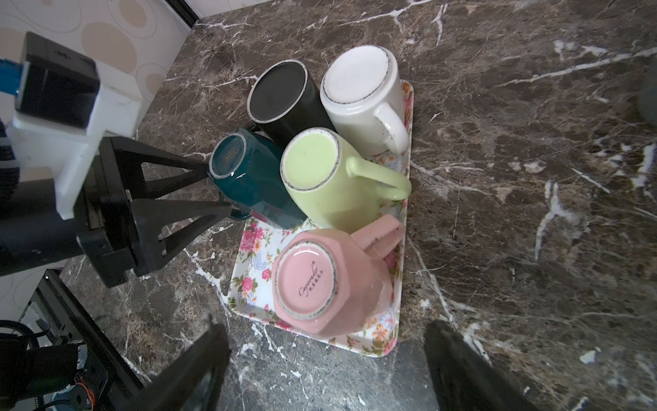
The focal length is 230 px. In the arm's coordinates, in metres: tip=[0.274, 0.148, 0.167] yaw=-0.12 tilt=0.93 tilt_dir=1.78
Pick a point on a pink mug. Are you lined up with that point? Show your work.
Pink mug: pixel (320, 281)
Where the gripper would land if it went straight down: (389, 319)
Offset right in the picture ~ -0.024 m
Offset up in the picture ~ 0.024 m
Picture right, in the arm's axes = (cos(yaw), sin(yaw)) = (cos(-0.12), sin(-0.12)) = (0.993, -0.120)
Picture up, in the arm's axes = (-sin(yaw), cos(yaw)) = (0.120, 0.993)
Move = offset right * picture right + offset up * picture up = -0.024 * (0.993, -0.120) + 0.024 * (0.120, 0.993) = (-0.021, 0.027) m
New position = tip + move = (0.274, 0.148) + (-0.021, 0.027) = (0.253, 0.175) m
Length of the move = sqrt((-0.021)**2 + 0.027**2) = 0.034 m
Lined up (within 0.02 m)? 0.034 >= 0.02, so no
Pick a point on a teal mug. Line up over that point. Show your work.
Teal mug: pixel (248, 178)
Where the gripper would land if it went straight down: (389, 319)
Offset right in the picture ~ -0.104 m
Offset up in the picture ~ 0.114 m
Picture right, in the arm's axes = (cos(yaw), sin(yaw)) = (cos(-0.12), sin(-0.12)) = (0.993, -0.120)
Picture up, in the arm's axes = (-sin(yaw), cos(yaw)) = (0.120, 0.993)
Move = offset right * picture right + offset up * picture up = -0.104 * (0.993, -0.120) + 0.114 * (0.120, 0.993) = (-0.090, 0.126) m
New position = tip + move = (0.274, 0.148) + (-0.090, 0.126) = (0.184, 0.274) m
Length of the move = sqrt((-0.090)**2 + 0.126**2) = 0.155 m
Already lined up (within 0.02 m)? 0.155 >= 0.02, so no
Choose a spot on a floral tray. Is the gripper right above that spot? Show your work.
Floral tray: pixel (248, 285)
Where the gripper would land if it went straight down: (389, 319)
Offset right in the picture ~ -0.180 m
Offset up in the picture ~ 0.034 m
Picture right, in the arm's axes = (cos(yaw), sin(yaw)) = (cos(-0.12), sin(-0.12)) = (0.993, -0.120)
Picture up, in the arm's axes = (-sin(yaw), cos(yaw)) = (0.120, 0.993)
Move = offset right * picture right + offset up * picture up = -0.180 * (0.993, -0.120) + 0.034 * (0.120, 0.993) = (-0.175, 0.055) m
New position = tip + move = (0.274, 0.148) + (-0.175, 0.055) = (0.099, 0.203) m
Length of the move = sqrt((-0.175)**2 + 0.055**2) = 0.183 m
Lined up (within 0.02 m)? 0.183 >= 0.02, so no
